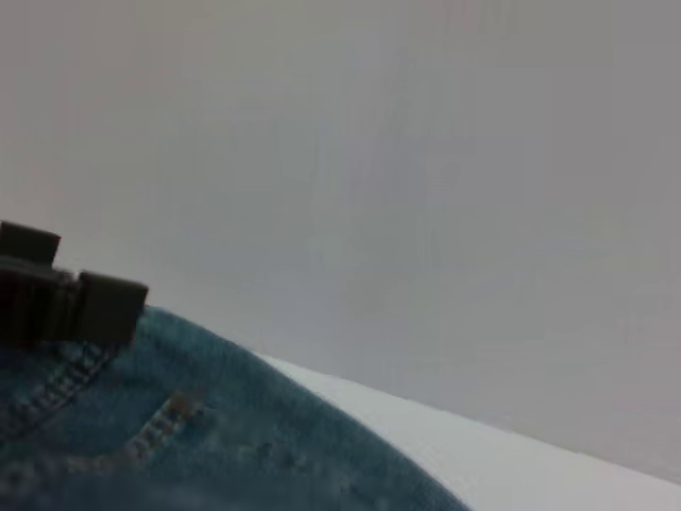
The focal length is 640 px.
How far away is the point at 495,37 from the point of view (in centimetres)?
31.5

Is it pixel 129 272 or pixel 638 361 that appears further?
pixel 129 272

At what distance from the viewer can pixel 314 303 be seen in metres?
0.390

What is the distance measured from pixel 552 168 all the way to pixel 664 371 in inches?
4.51

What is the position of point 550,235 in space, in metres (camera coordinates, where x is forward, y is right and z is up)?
(0.329, 0.103, 0.011)

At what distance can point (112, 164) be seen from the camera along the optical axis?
41.7 centimetres

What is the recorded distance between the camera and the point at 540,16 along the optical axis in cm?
30.7

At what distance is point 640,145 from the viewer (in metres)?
0.302

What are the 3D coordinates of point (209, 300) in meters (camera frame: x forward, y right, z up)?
(0.417, -0.089, -0.028)

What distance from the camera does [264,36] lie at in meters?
0.358

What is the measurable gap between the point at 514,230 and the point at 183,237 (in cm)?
20.6

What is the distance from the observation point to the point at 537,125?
0.317 meters

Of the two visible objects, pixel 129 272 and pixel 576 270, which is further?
pixel 129 272

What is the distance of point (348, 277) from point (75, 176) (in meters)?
0.200

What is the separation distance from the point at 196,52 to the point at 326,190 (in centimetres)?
11.0

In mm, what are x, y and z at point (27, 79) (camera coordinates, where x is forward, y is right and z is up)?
(420, -206, 115)

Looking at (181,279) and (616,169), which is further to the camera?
(181,279)

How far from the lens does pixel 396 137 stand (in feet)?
1.133

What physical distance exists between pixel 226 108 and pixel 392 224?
119 mm

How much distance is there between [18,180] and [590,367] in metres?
0.386

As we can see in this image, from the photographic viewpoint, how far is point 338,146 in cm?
35.9
